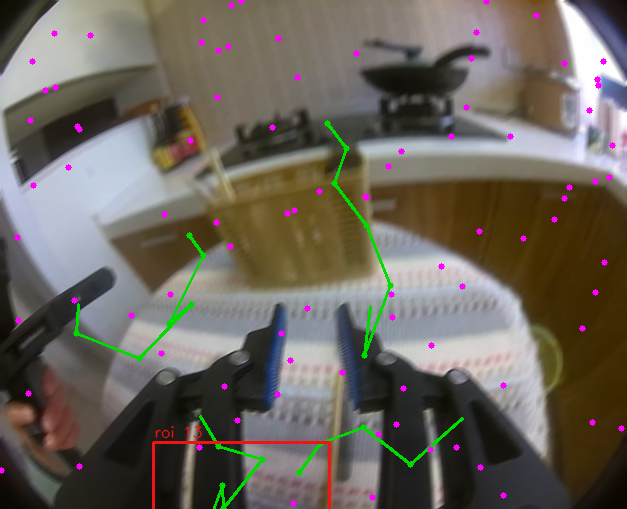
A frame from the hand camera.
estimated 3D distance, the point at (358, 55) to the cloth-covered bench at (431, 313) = 88 centimetres
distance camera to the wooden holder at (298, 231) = 26 centimetres
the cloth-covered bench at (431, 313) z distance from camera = 24 centimetres
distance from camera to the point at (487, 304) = 22 centimetres
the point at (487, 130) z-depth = 40 centimetres
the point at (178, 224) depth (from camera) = 48 centimetres
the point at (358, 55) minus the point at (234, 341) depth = 36 centimetres
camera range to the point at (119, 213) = 52 centimetres
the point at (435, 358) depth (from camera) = 20 centimetres
